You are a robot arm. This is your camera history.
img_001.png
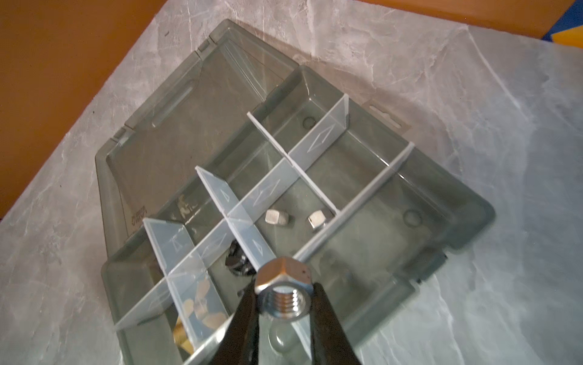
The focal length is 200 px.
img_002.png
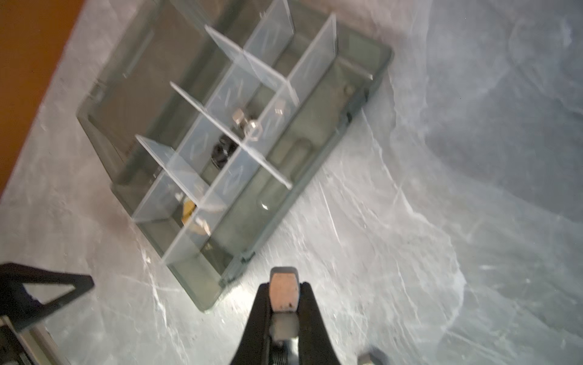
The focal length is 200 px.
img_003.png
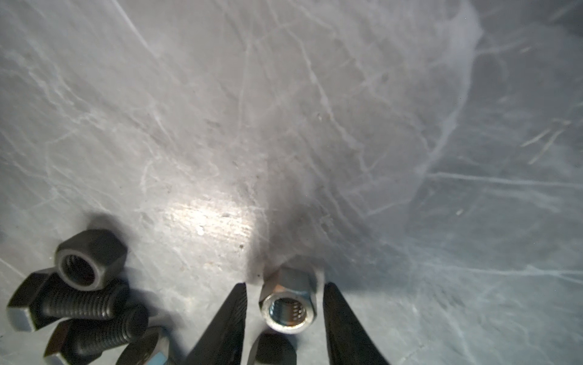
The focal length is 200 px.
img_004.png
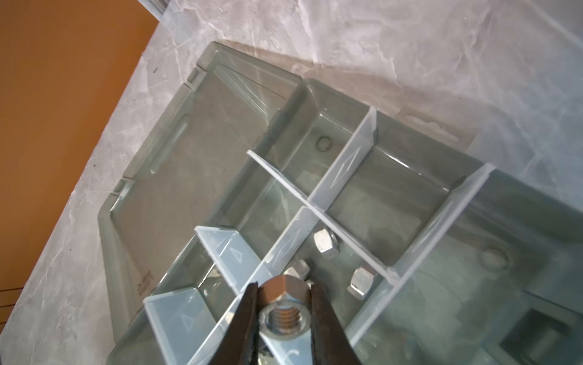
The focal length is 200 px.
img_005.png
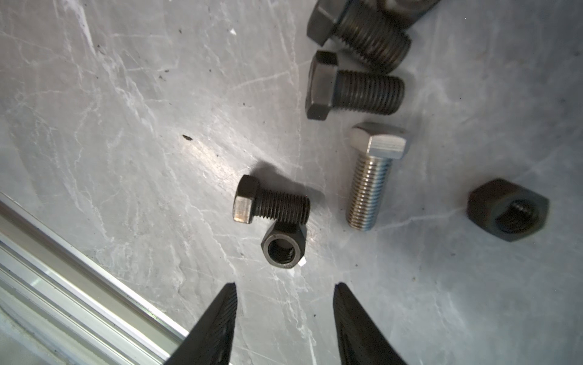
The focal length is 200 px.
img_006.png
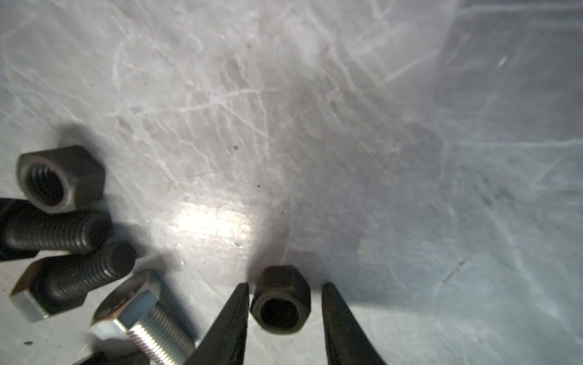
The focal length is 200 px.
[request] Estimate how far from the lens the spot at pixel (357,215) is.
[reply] The spot at pixel (357,215) is at a depth of 3.3 inches.
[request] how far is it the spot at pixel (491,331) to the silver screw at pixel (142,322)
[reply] The 3D distance between the spot at pixel (491,331) and the silver screw at pixel (142,322) comes to 6.3 inches.
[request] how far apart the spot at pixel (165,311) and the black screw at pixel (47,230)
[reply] In the real scene, the spot at pixel (165,311) and the black screw at pixel (47,230) are separated by 2.3 inches, point to point.
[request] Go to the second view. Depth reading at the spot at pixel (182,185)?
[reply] Looking through the camera, the spot at pixel (182,185) is about 8.4 inches away.
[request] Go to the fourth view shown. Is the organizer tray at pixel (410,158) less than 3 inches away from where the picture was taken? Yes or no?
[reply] No
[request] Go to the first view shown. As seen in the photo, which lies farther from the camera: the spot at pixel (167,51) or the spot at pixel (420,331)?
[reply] Between the spot at pixel (167,51) and the spot at pixel (420,331), the greater distance from the camera belongs to the spot at pixel (167,51).
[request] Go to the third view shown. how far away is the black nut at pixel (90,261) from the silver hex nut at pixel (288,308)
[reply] The 3D distance between the silver hex nut at pixel (288,308) and the black nut at pixel (90,261) comes to 3.6 inches.
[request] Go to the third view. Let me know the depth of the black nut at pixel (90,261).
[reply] The black nut at pixel (90,261) has a depth from the camera of 3.6 inches.
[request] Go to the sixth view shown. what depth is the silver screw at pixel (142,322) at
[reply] Relative to the camera, the silver screw at pixel (142,322) sits at a depth of 3.6 inches.
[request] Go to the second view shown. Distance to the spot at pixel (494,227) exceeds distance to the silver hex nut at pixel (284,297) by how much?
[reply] The depth of the spot at pixel (494,227) exceeds that of the silver hex nut at pixel (284,297) by 4.1 inches.
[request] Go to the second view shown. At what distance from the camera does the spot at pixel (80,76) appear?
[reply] The camera sees the spot at pixel (80,76) at a depth of 15.3 inches.
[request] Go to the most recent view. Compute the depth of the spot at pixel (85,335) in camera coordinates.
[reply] The camera's distance to the spot at pixel (85,335) comes out to 4.8 inches.
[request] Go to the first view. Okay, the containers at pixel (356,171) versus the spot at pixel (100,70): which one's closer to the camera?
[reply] Looking at the containers at pixel (356,171) and the spot at pixel (100,70), the camera sits closer to the containers at pixel (356,171).
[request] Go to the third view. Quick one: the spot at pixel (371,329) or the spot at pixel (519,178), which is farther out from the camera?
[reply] Of the spot at pixel (519,178) and the spot at pixel (371,329), the one sitting further away is the spot at pixel (371,329).
